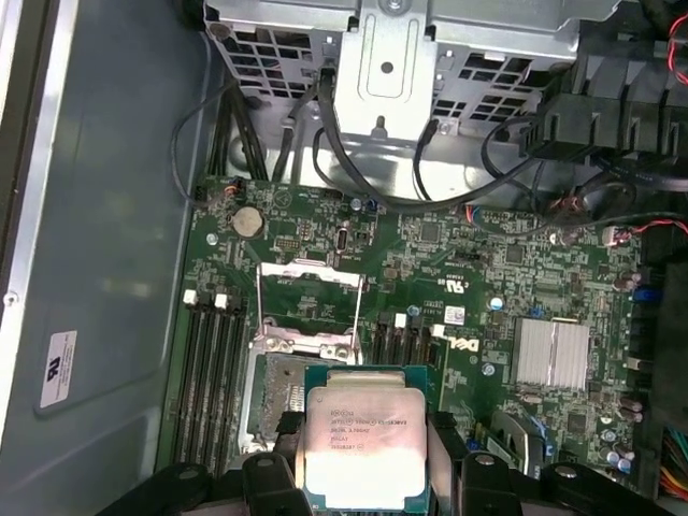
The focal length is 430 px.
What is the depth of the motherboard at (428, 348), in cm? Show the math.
True size ≈ 29.8 cm
Edges: (178, 320), (624, 371)
Apparent size = √((624 - 178)² + (371 - 320)²) = 449 px
Distance = focal length × true size / apparent size = 430 × 29.8 / 449 = 28.5 cm
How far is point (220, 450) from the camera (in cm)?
27.9
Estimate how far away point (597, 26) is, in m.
0.21
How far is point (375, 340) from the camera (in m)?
0.28
